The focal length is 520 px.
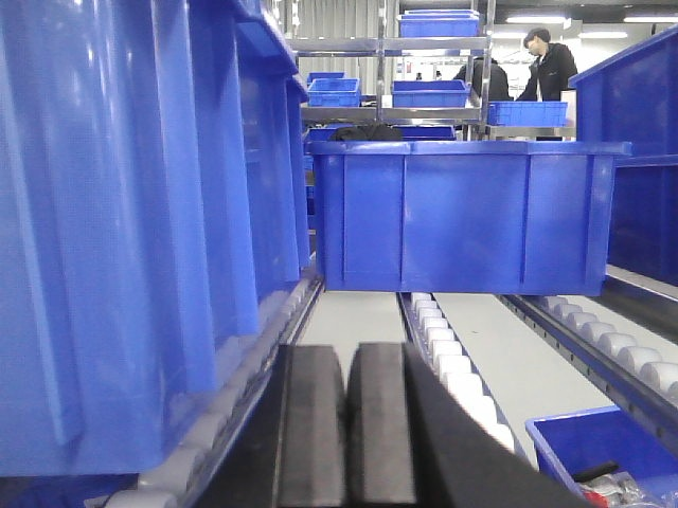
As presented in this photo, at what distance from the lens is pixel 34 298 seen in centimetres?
18.1

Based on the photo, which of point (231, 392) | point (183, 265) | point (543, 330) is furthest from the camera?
point (543, 330)

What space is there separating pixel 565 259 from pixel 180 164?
0.495m

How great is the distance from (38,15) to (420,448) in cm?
18.0

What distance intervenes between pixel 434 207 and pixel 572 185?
0.151 m

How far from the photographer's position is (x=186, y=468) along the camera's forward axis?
0.804 ft

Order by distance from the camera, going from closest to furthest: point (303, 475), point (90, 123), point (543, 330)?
point (303, 475) < point (90, 123) < point (543, 330)

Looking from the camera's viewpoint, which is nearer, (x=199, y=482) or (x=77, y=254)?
(x=77, y=254)

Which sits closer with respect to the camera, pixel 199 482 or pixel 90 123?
pixel 90 123

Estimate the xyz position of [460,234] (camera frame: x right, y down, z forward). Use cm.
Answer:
(14.0, -0.3, 59.5)

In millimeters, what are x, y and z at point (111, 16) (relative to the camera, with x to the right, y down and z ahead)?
(-76, -75, 177)

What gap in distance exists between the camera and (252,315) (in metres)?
0.323

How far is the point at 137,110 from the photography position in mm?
195

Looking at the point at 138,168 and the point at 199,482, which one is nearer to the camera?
the point at 138,168

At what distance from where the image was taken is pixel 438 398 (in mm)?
89

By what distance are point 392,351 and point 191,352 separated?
0.158m

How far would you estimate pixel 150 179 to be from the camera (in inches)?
8.01

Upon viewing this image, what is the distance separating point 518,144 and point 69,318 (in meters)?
0.488

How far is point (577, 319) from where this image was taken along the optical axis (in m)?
0.519

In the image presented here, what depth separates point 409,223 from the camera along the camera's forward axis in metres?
0.598

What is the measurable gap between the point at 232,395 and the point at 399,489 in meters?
0.262

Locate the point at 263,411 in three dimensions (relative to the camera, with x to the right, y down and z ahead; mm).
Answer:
(-13, 30, 89)

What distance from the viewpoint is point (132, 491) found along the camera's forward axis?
226 millimetres
